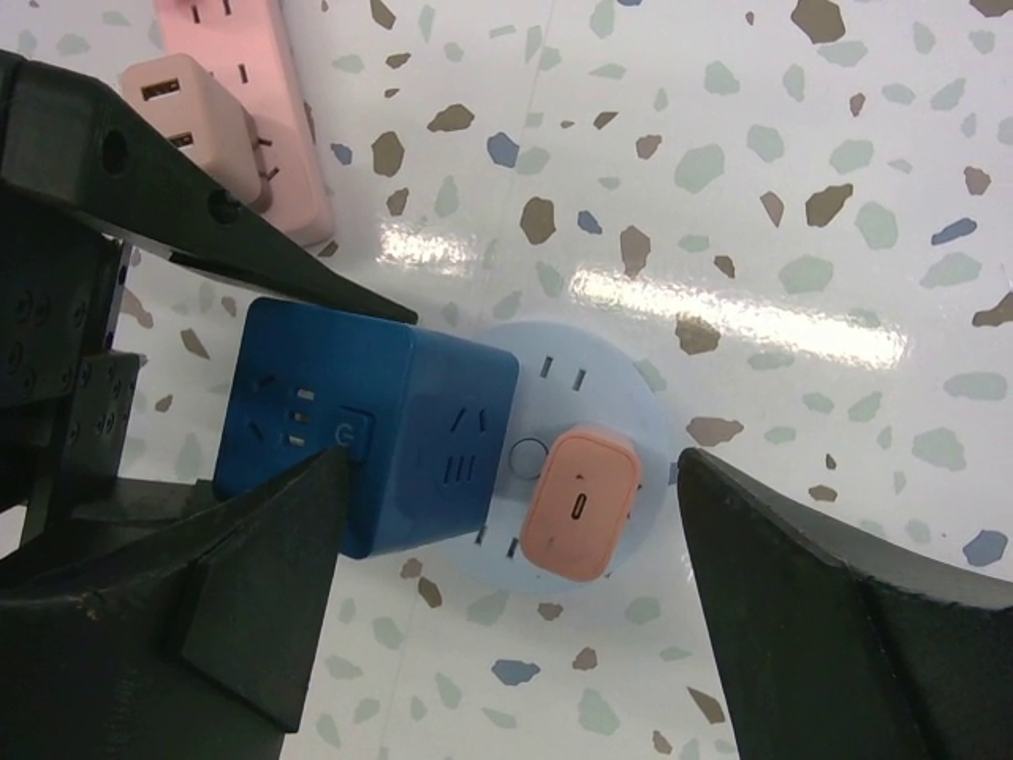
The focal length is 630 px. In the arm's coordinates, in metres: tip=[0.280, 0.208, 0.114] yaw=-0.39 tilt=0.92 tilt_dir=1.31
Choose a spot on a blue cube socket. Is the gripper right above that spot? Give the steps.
Blue cube socket: pixel (417, 399)
Spot straight below the gripper: (558, 441)
Offset right in the image ~ -0.026 m
Offset up in the image ~ 0.015 m
Image right, in the arm's axes = (cos(yaw), sin(yaw)) = (cos(-0.39), sin(-0.39)) = (0.925, -0.380)
Image up, in the arm's axes = (-sin(yaw), cos(yaw)) = (0.380, 0.925)
Move = offset right * image right + offset up * image up = -0.026 * (0.925, -0.380) + 0.015 * (0.380, 0.925) = (-0.018, 0.024) m
New position = tip + move = (0.280, 0.208) + (-0.018, 0.024) = (0.262, 0.232) m
Distance to move = sqrt((-0.018)**2 + 0.024**2) = 0.030 m
Lined up (within 0.02 m)? 0.030 >= 0.02, so no
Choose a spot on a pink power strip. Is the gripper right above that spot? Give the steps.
Pink power strip: pixel (238, 38)
Spot straight below the gripper: (558, 441)
Offset right in the image ~ -0.122 m
Offset up in the image ~ 0.157 m
Image right, in the arm's axes = (cos(yaw), sin(yaw)) = (cos(-0.39), sin(-0.39)) = (0.925, -0.380)
Image up, in the arm's axes = (-sin(yaw), cos(yaw)) = (0.380, 0.925)
Move = offset right * image right + offset up * image up = -0.122 * (0.925, -0.380) + 0.157 * (0.380, 0.925) = (-0.053, 0.192) m
New position = tip + move = (0.280, 0.208) + (-0.053, 0.192) = (0.227, 0.400) m
Distance to move = sqrt((-0.053)**2 + 0.192**2) = 0.199 m
Lined up (within 0.02 m)? 0.199 >= 0.02, so no
